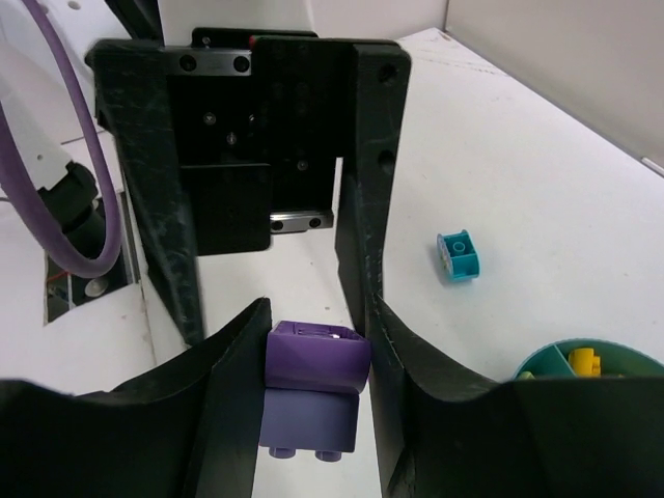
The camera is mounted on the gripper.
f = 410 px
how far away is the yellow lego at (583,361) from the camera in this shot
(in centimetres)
33.2 cm.
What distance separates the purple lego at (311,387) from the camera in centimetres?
12.7 cm.
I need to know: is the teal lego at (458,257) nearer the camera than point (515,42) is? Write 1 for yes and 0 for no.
1
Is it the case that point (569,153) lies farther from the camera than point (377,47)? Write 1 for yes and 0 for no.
1
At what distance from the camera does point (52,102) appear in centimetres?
71.0 cm.
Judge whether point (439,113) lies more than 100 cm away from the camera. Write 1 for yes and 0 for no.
0
